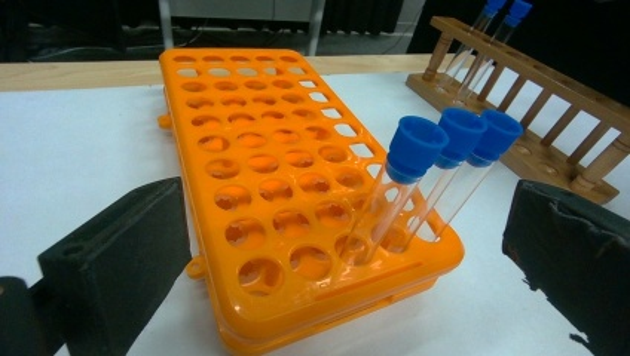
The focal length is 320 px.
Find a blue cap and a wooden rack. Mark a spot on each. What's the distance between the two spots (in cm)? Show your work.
Blue cap: at (421, 140), depth ~ 10.5 cm
Wooden rack: at (537, 160), depth ~ 31.0 cm
Gap in the image plane ~ 18.0 cm
Depth gap = 31.0 - 10.5 = 20.5 cm
Straight-line distance = sqrt(gap in the image plane**2 + depth gap**2) = sqrt(18.0**2 + 20.5**2) = 27.3 cm
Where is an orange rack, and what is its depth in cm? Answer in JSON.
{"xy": [283, 157], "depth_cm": 19.0}
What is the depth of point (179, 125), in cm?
19.6
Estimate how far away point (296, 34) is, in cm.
220.8
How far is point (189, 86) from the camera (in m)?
0.23
